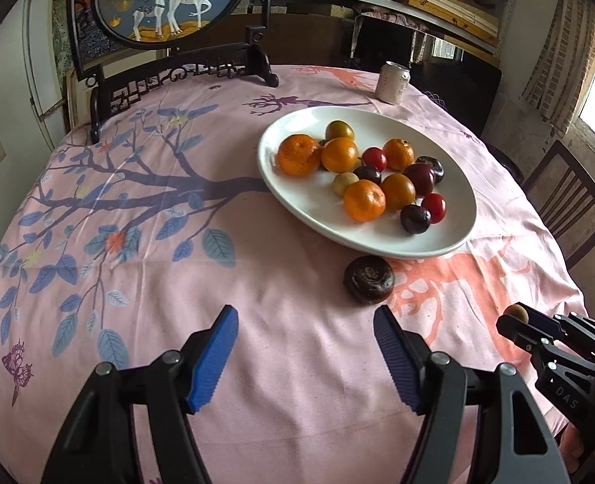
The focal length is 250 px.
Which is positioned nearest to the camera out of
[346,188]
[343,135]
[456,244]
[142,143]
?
[456,244]

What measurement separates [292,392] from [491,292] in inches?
8.62

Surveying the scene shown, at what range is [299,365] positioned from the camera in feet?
0.515

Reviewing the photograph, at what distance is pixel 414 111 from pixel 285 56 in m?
0.814

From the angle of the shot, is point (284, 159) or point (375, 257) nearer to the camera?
point (375, 257)

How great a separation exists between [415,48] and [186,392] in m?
2.936

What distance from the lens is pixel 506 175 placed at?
330mm

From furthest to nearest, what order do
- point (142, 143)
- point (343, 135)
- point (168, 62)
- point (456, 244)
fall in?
point (168, 62)
point (142, 143)
point (343, 135)
point (456, 244)

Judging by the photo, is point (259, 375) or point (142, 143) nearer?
point (259, 375)

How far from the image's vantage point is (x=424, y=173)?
0.235 meters

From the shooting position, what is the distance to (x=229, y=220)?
22.5 cm

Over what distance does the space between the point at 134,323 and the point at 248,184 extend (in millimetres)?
172

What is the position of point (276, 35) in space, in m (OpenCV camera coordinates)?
(-0.103, -0.932, 0.846)

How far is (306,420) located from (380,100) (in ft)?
1.827

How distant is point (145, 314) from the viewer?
16.3 centimetres

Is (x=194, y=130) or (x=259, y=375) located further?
(x=194, y=130)

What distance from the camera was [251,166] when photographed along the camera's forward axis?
0.268 m

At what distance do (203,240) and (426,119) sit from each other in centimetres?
46.7

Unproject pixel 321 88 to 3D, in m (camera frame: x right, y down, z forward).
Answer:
(0.048, -0.325, 0.457)

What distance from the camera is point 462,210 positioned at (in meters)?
0.236

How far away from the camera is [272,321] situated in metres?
0.175

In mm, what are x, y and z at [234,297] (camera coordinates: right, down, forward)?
(-48, 42, 182)

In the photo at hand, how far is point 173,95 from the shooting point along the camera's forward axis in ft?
1.307
